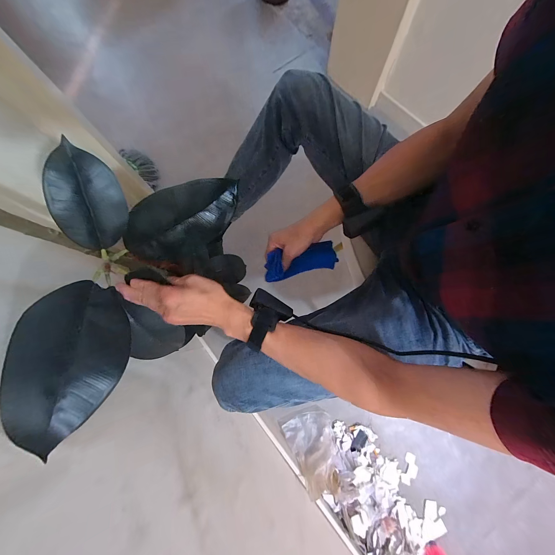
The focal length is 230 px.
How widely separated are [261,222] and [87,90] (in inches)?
52.34

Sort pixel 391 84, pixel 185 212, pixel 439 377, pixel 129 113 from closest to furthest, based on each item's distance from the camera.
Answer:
pixel 439 377 < pixel 185 212 < pixel 391 84 < pixel 129 113

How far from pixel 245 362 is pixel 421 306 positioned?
30.3cm

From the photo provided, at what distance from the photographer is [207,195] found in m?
0.350

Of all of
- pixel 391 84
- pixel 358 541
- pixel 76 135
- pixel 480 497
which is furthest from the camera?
pixel 391 84

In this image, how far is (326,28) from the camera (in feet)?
4.230

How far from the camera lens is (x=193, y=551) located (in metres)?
0.306

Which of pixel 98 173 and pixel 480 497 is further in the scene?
pixel 480 497

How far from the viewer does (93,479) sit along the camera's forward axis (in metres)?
0.265

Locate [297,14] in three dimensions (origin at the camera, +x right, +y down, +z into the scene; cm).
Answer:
(11.3, -149.4, 132.6)

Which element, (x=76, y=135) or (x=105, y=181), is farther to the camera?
(x=76, y=135)

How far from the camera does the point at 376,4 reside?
1131 millimetres

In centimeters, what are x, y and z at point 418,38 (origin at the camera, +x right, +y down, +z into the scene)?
(58.9, -100.3, 97.7)

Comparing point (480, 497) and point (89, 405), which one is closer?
point (89, 405)

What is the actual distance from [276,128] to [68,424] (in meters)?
0.601

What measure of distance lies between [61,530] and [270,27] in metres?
1.952

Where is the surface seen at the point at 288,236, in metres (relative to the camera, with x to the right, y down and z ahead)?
(0.021, -0.074, 0.426)

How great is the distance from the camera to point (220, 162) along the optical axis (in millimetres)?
970

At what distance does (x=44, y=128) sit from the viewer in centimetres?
44.1

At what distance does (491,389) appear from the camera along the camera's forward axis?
0.671 ft

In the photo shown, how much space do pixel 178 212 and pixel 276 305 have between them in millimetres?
207

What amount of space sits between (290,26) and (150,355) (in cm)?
179.0

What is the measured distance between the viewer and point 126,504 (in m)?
0.271
